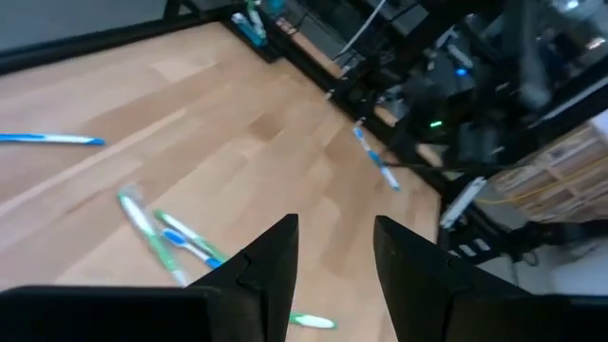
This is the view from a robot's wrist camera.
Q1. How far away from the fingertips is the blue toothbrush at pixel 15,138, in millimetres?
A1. 414 mm

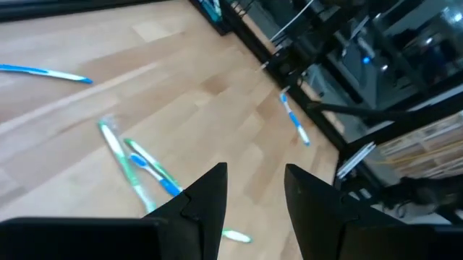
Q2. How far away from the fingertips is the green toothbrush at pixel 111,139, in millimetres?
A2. 334 mm

